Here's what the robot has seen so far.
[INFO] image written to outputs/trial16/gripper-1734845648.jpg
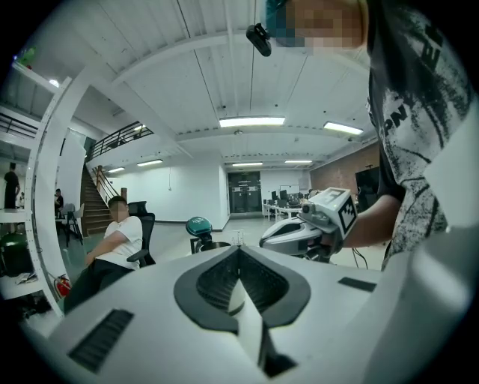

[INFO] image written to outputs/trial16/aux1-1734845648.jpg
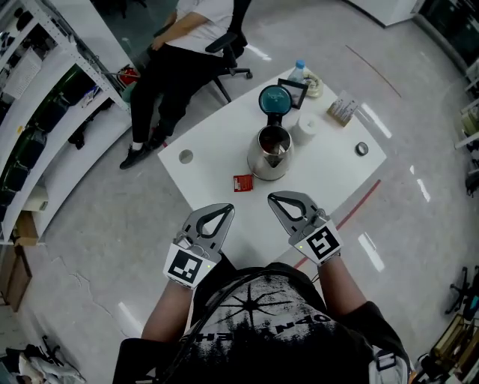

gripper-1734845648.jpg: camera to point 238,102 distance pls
It's about 6.0 feet away.

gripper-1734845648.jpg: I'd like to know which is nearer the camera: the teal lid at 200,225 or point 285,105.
The teal lid at 200,225 is closer to the camera.

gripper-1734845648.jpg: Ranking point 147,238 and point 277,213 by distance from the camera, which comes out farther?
It would be point 277,213.

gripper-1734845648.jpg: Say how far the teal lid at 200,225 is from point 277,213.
The distance is about 13.4 feet.

